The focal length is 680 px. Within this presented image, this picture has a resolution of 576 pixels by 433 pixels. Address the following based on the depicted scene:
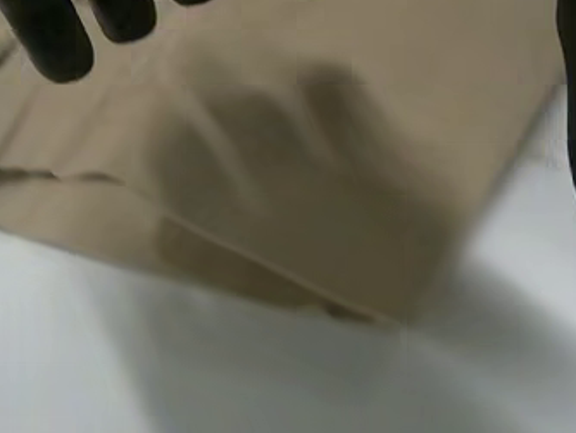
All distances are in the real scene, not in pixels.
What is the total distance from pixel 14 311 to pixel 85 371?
45 millimetres

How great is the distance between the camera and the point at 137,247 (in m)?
0.230

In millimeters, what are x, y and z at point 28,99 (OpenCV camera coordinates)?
(-117, -53, 303)

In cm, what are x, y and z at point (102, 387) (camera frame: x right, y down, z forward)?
(-5.3, 4.9, 19.7)

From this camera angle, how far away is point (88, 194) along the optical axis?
25.8 centimetres

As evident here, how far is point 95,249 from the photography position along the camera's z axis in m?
0.237

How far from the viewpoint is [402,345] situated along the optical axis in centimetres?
17.4

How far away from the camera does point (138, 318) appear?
0.209 m

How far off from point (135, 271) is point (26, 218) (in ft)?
0.221

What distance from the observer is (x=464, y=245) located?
0.187 meters

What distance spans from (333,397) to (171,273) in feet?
0.235

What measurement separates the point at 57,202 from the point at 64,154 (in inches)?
1.00

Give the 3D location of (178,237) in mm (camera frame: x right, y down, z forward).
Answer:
(-36, 7, 228)

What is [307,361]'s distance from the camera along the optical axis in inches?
7.08

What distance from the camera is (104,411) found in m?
0.191

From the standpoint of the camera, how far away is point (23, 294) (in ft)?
0.771
